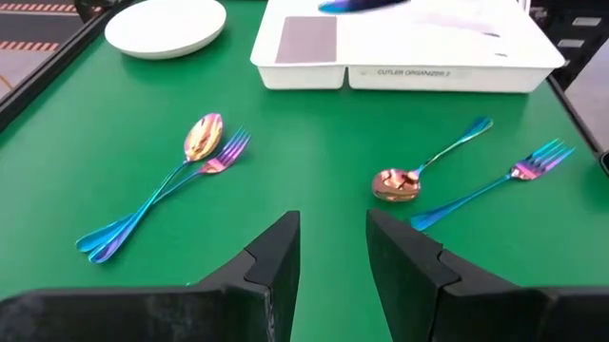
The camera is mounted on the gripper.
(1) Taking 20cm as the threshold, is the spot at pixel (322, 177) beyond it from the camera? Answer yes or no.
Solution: yes
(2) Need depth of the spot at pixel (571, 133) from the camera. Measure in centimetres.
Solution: 38cm
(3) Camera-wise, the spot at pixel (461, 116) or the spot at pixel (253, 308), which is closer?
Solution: the spot at pixel (253, 308)
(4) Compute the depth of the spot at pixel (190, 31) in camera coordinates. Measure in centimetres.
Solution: 55cm
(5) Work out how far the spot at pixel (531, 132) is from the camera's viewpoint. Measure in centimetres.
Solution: 38cm
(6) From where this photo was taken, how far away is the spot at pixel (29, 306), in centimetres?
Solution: 3cm
